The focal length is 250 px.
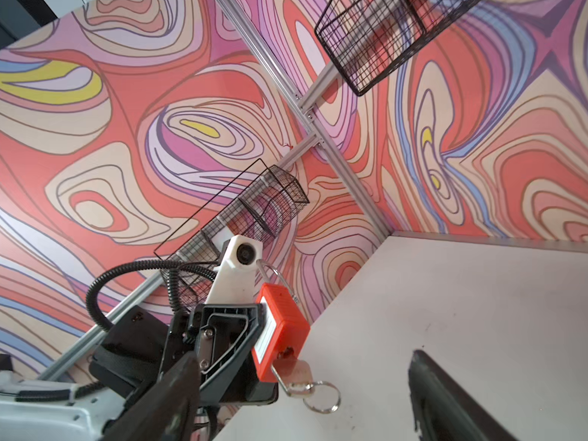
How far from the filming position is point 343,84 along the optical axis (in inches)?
23.59

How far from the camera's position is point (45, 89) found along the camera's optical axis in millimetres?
594

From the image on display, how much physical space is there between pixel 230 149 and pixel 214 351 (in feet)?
1.98

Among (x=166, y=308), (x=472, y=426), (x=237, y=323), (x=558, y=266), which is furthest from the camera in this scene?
(x=166, y=308)

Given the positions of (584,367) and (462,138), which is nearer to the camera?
(584,367)

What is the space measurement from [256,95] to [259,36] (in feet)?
0.49

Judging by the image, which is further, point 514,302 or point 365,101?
point 365,101

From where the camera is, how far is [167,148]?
66.8 cm

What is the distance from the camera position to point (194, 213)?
68.5 cm

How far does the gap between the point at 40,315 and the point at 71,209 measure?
0.24m

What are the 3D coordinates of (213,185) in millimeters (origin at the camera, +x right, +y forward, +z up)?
(-221, 700, 89)

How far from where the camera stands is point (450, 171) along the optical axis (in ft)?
1.70

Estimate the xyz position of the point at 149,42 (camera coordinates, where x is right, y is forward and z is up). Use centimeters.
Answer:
(-36.9, 65.7, 42.9)

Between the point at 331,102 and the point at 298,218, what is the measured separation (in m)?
0.32

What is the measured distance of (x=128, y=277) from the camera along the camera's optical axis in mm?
639

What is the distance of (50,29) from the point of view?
596 millimetres

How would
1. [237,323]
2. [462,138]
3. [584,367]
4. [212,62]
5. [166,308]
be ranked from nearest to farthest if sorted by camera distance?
[237,323], [584,367], [462,138], [166,308], [212,62]

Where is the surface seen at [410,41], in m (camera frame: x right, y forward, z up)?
(0.196, 0.419, 0.282)

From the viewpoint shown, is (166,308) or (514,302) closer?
(514,302)

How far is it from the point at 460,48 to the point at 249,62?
55.5 cm

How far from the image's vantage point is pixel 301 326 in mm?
150

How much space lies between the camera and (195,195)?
0.69 meters

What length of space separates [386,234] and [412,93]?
45.4cm
